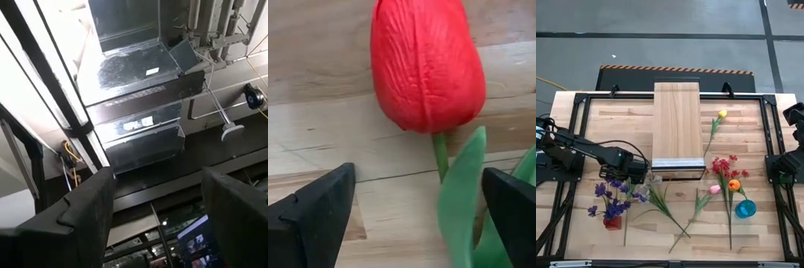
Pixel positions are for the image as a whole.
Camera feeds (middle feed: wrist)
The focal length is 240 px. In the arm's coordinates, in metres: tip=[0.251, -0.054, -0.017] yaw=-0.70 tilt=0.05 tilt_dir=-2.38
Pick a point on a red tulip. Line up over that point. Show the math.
Red tulip: pixel (427, 62)
Where the gripper would land: (423, 177)
Error right in the picture ≈ -0.003 m
Error up in the picture ≈ 0.053 m
Picture right, in the arm's axes = (cos(yaw), sin(yaw)) = (cos(-0.70), sin(-0.70)) = (0.765, -0.644)
Picture up, in the arm's axes = (-sin(yaw), cos(yaw)) = (0.644, 0.765)
Move = error right × picture right + error up × picture up = -0.003 × (0.765, -0.644) + 0.053 × (0.644, 0.765) = (0.032, 0.042) m
Target = tip + move = (0.251, -0.054) + (0.032, 0.042) = (0.283, -0.012) m
Distance to move = √(0.032² + 0.042²) = 0.053 m
Lined up before the move (within 0.02 m)? 0.053 ≥ 0.02, so no
